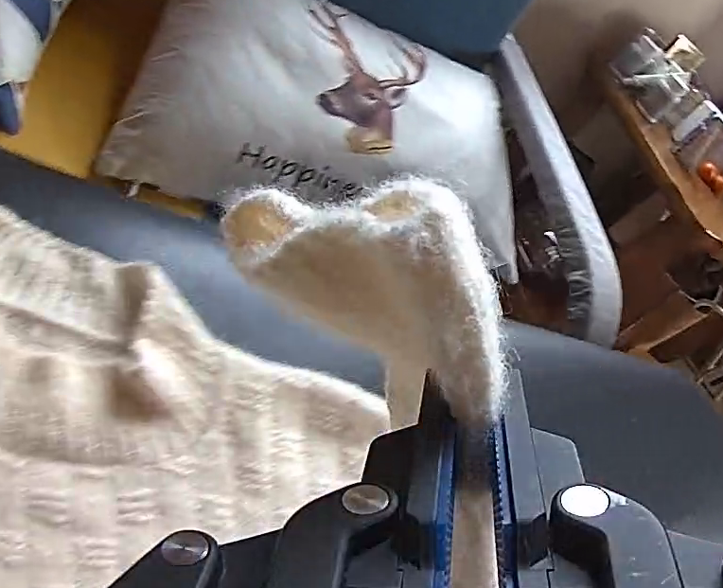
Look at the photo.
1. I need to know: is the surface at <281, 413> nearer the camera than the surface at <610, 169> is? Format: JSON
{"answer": true}
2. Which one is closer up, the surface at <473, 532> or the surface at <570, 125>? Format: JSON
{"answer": "surface at <473, 532>"}
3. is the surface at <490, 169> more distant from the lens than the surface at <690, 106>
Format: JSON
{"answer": false}
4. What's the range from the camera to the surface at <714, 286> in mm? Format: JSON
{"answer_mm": 1177}
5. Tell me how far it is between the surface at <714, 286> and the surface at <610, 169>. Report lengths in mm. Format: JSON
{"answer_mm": 423}
